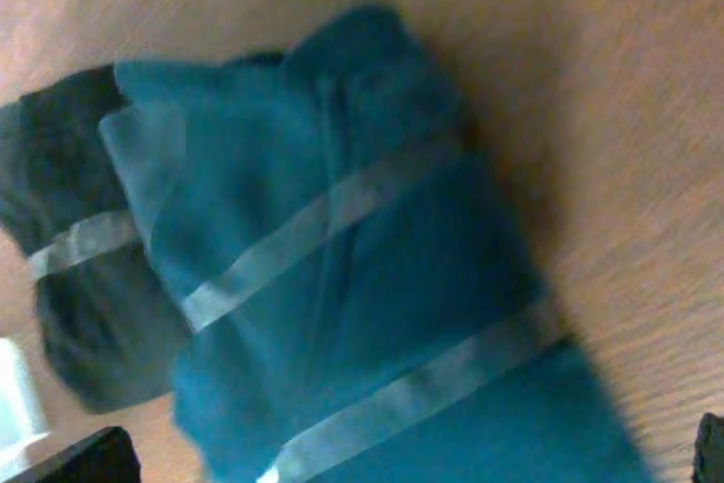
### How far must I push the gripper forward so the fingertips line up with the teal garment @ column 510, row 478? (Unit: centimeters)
4.7 cm

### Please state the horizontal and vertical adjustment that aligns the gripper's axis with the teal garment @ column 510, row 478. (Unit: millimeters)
Right 35 mm; down 55 mm

